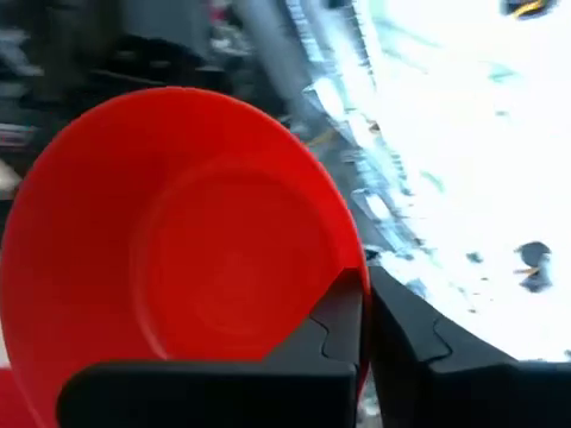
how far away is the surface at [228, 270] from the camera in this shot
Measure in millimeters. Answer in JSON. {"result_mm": 155}
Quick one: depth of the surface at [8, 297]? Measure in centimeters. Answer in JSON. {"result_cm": 13.5}
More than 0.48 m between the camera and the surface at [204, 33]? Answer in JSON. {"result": false}
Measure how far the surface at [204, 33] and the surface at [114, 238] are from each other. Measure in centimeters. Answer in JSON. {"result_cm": 11.0}
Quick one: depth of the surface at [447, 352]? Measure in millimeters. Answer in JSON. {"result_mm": 58}
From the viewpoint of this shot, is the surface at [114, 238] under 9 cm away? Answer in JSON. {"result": false}
